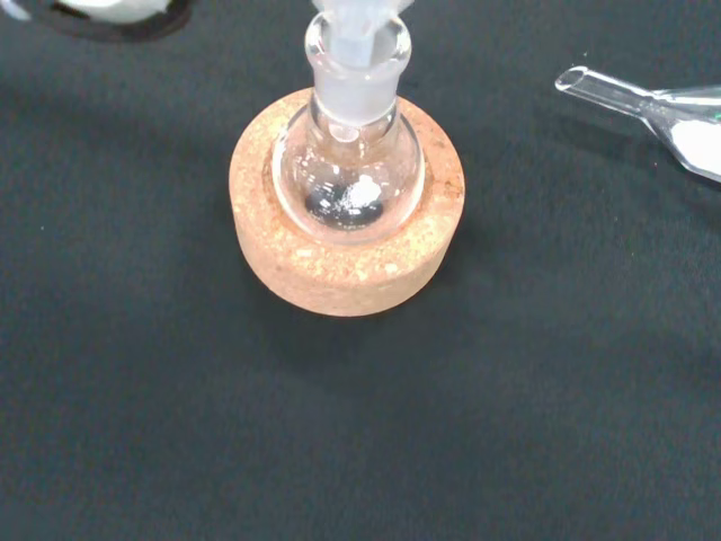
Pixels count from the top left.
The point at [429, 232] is 2.8 cm above the table.
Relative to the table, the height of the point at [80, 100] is 0.0 cm.
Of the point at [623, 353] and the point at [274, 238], the point at [274, 238] is higher.
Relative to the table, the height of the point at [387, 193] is 3.8 cm.
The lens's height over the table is 22.3 cm.
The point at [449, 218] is 2.8 cm above the table.
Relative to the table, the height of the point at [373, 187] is 4.1 cm.
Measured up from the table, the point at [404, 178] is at 3.8 cm.
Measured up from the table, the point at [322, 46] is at 8.9 cm.
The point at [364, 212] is 3.5 cm above the table.
